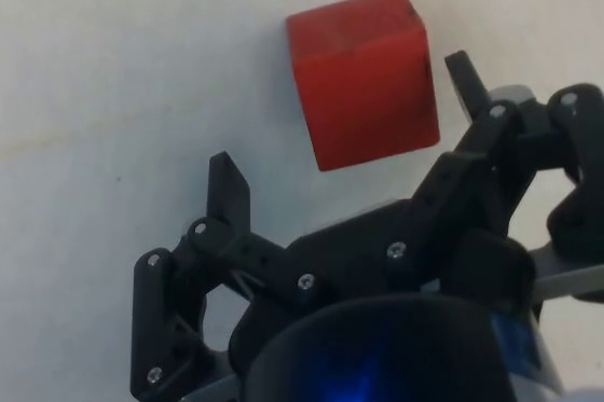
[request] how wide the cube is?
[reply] 4.8 centimetres
